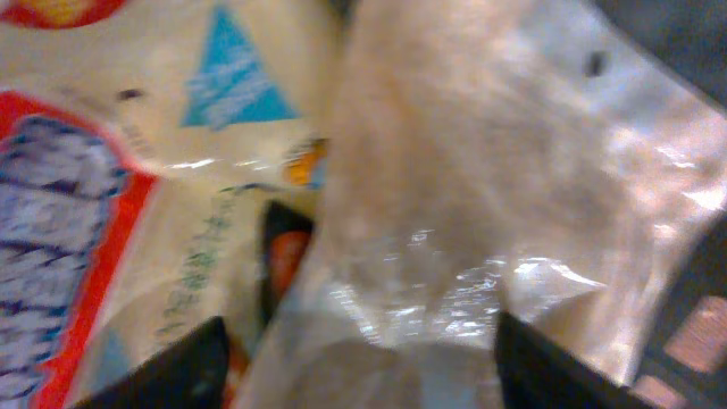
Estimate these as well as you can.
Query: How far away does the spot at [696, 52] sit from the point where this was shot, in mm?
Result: about 134 mm
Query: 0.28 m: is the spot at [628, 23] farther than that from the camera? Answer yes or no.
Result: no
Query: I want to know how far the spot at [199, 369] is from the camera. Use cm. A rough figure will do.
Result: about 8 cm
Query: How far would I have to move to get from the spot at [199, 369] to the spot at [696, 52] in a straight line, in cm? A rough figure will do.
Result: about 19 cm
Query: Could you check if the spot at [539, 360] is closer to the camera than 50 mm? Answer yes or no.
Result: no
